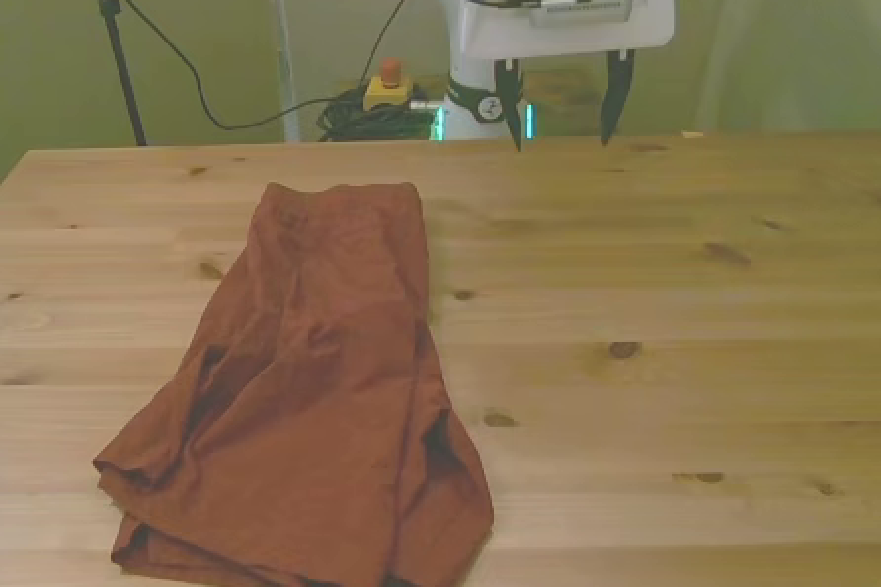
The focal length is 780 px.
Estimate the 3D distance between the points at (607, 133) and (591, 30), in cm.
10.9
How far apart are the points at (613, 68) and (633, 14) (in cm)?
5.3
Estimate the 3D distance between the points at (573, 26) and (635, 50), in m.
0.067
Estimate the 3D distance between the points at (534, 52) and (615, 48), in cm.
7.5
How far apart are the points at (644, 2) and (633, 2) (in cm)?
1.1
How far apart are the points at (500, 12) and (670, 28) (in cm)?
15.6
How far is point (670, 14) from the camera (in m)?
0.703
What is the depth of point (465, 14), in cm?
70.1
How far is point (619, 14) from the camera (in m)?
0.704
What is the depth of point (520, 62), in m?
0.732
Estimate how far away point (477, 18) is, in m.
0.703
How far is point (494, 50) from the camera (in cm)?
72.0
